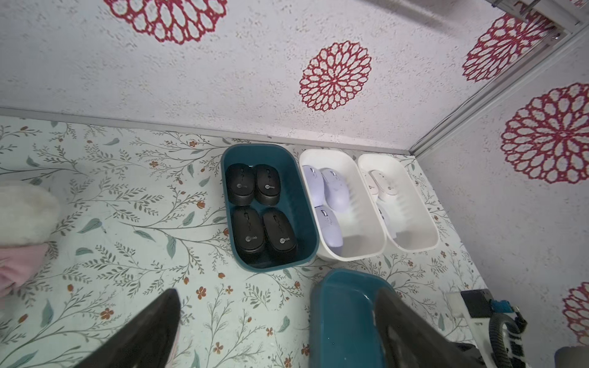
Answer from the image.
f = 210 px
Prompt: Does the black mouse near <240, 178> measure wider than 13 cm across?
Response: No

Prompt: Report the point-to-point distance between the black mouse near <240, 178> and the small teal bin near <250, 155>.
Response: 5.6 cm

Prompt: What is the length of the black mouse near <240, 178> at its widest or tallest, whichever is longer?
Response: 9.1 cm

